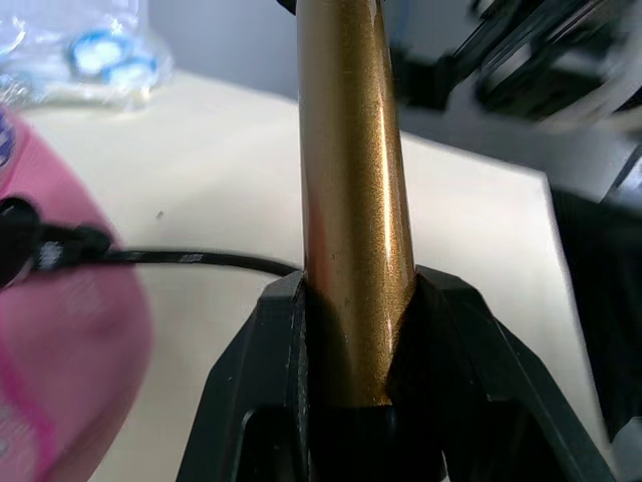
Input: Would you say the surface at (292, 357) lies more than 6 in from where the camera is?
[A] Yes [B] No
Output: [B]
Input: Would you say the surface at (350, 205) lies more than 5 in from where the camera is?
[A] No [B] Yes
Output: [A]
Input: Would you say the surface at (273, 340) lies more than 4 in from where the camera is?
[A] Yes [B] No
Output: [B]
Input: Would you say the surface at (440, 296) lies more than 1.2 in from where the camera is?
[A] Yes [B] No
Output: [A]
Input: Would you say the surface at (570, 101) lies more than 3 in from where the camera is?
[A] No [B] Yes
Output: [B]
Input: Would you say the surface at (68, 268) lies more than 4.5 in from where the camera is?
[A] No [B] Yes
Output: [B]
